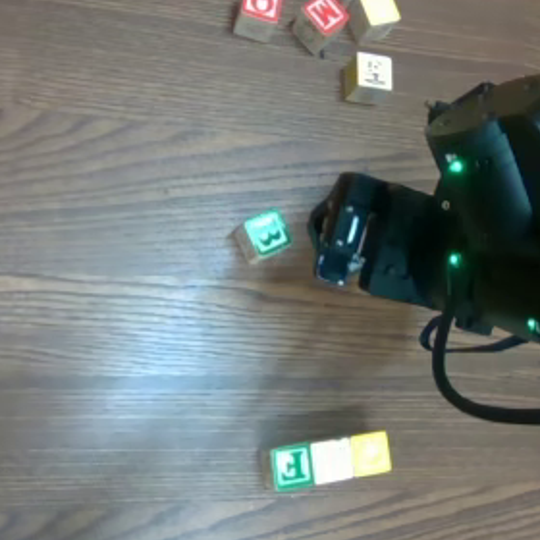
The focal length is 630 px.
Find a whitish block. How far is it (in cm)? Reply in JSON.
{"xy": [369, 70], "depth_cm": 50.7}
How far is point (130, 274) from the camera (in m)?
0.46
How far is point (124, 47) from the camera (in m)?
0.48
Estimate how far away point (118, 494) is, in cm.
43.5
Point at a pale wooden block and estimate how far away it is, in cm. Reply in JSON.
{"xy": [323, 16], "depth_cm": 50.1}
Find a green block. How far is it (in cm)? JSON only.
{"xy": [288, 458], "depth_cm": 44.3}
